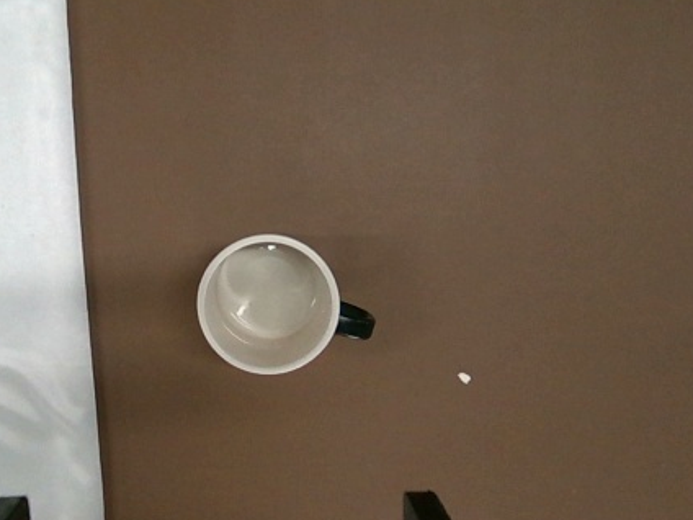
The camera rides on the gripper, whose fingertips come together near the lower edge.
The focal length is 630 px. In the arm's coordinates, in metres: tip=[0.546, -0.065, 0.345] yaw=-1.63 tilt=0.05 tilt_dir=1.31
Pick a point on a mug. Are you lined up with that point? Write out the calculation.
Mug: pixel (273, 309)
Going straight down, the gripper lands at: (263, 301)
Error right in the image ~ 0.008 m
Error up in the image ~ -0.007 m
Image right, in the arm's axes = (cos(yaw), sin(yaw)) = (cos(-1.63), sin(-1.63)) = (-0.059, -0.998)
Image up, in the arm's axes = (-sin(yaw), cos(yaw)) = (0.998, -0.059)
Move = error right * image right + error up * image up = 0.008 * (-0.059, -0.998) + (-0.007) * (0.998, -0.059) = (-0.007, -0.008) m
New position = tip + move = (0.546, -0.065) + (-0.007, -0.008) = (0.539, -0.073) m
Distance to move = sqrt((-0.007)**2 + (-0.008)**2) = 0.011 m
Lined up (within 0.02 m)? 0.011 < 0.02, so yes
